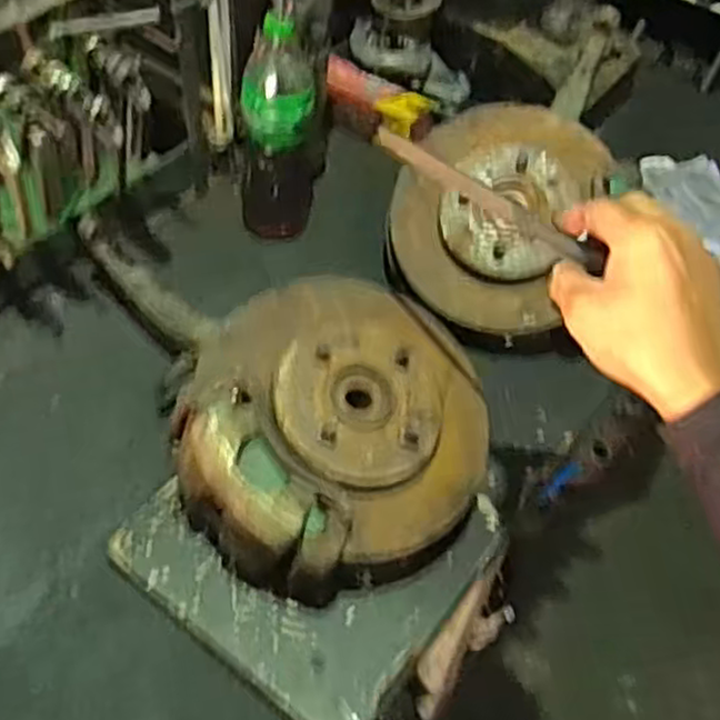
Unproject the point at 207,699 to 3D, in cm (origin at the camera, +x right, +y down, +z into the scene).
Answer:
(-12.8, 28.4, 67.0)

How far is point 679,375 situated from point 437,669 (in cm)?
97.3

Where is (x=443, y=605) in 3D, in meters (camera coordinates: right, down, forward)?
(0.074, 0.217, 0.710)

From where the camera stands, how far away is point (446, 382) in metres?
0.72

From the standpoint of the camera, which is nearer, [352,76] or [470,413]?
[470,413]

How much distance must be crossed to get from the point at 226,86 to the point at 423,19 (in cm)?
33.0

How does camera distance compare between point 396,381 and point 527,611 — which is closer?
point 396,381

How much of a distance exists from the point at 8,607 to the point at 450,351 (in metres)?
0.46

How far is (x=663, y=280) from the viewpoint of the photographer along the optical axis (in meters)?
0.43

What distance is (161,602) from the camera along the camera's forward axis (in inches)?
26.99

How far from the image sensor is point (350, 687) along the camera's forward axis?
2.149ft

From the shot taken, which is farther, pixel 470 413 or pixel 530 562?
pixel 530 562

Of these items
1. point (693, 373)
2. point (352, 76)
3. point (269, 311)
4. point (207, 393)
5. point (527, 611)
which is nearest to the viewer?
point (693, 373)

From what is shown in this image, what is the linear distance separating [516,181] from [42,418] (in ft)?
1.83

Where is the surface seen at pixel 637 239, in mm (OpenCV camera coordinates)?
(150, -65, 435)

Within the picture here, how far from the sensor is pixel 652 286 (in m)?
0.43

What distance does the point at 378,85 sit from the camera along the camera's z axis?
1.11 meters

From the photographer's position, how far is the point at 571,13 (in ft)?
3.69

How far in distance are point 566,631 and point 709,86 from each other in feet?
4.65

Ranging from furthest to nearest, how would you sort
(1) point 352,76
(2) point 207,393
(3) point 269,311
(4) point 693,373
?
(1) point 352,76
(3) point 269,311
(2) point 207,393
(4) point 693,373

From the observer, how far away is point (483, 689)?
156.1cm

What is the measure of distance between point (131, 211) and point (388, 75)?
413 mm

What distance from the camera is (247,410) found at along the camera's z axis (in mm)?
638
